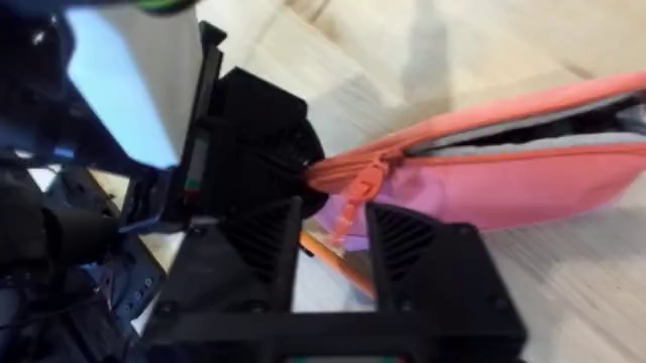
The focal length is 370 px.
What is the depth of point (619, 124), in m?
0.196
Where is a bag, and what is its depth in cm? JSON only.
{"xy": [523, 160], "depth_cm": 19.1}
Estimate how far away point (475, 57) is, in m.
0.297
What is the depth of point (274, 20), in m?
0.366
